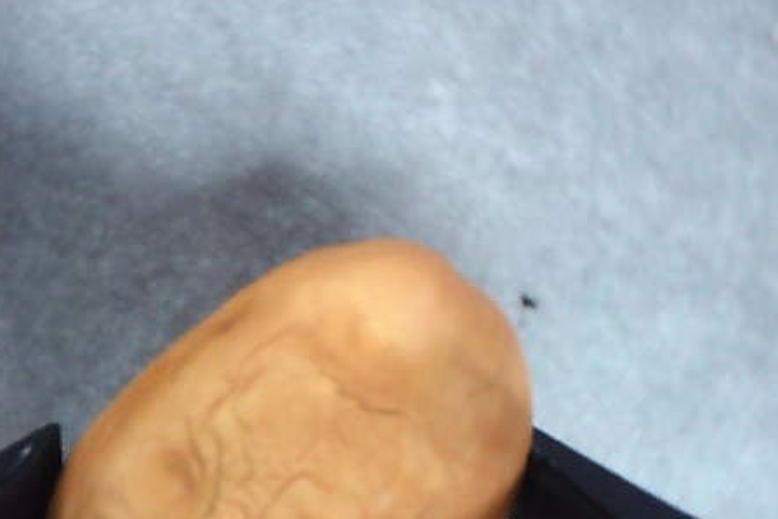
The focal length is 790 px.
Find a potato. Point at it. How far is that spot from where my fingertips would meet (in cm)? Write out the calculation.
Where the fingertips would meet: at (280, 446), depth ≈ 13.3 cm
Potato: at (273, 511), depth ≈ 9.4 cm
Forward = object depth - fingertip depth = 9.4 - 13.3 = -3.9 cm
Right of the fingertips ≈ -0.1 cm
Down from the fingertips ≈ 0.0 cm
Total distance = √(forward² + right² + down²) = √((-3.9)² + (-0.1)² + 0.0²) = 3.9 cm
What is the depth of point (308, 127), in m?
0.157
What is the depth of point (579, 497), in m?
0.103
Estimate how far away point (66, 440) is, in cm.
16.2
